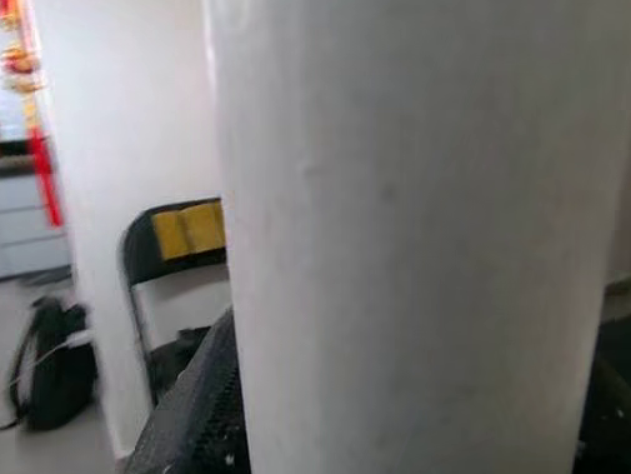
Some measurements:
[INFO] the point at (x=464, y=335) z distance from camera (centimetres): 5.5
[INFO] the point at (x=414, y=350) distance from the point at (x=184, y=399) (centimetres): 3.0
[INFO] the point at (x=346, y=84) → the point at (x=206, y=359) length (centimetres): 4.2
